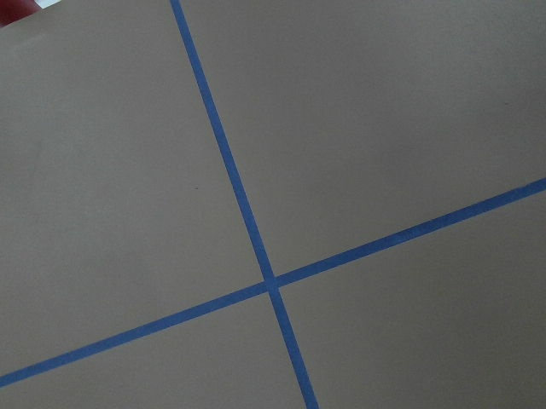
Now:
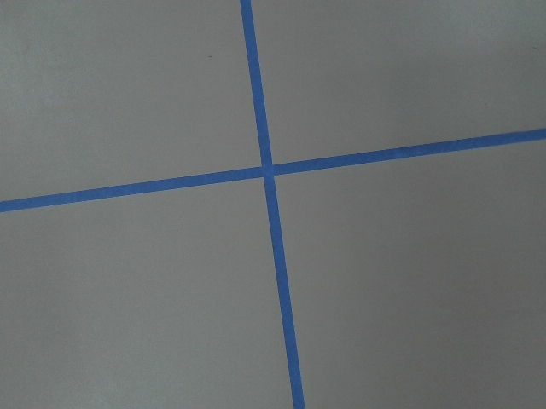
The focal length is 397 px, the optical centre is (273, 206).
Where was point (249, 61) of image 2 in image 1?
[232, 183]
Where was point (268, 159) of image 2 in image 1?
[269, 273]
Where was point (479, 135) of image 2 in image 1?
[477, 202]
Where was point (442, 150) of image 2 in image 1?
[442, 225]
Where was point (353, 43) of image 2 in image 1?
[326, 143]
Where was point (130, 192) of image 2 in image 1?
[142, 335]
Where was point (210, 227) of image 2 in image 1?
[225, 356]
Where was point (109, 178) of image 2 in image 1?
[121, 324]
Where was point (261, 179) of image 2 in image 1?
[267, 294]
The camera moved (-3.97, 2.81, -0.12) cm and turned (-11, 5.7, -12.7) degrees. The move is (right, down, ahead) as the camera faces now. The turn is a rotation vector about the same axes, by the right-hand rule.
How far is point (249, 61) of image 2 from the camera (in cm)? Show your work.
Match in image 1: (232, 183)
Lens distortion: small
With the camera's turn undone = (232, 183) rotated by (11, -5.7, 12.7) degrees = (205, 91)
Parallax in x = 205 - 249 = -44 px
Pixels from centre = 205 - 273 = -68 px
Depth = (focal length * move right - pixels from centre * move ahead) / parallax = (397 * (-3.97) - (-68) * (-0.12)) / (-44) = (-1576.09 - 8.16) / (-44) = -1584.25 / (-44) = 36.0 cm
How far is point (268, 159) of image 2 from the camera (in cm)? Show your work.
Match in image 1: (269, 273)
Lens distortion: small
With the camera's turn undone = (269, 273) rotated by (11, -5.7, 12.7) degrees = (224, 190)
Parallax in x = 224 - 268 = -44 px
Pixels from centre = 224 - 273 = -49 px
Depth = (focal length * move right - pixels from centre * move ahead) / parallax = (397 * (-3.97) - (-49) * (-0.12)) / (-44) = (-1576.09 - 5.88) / (-44) = -1581.97 / (-44) = 36.0 cm
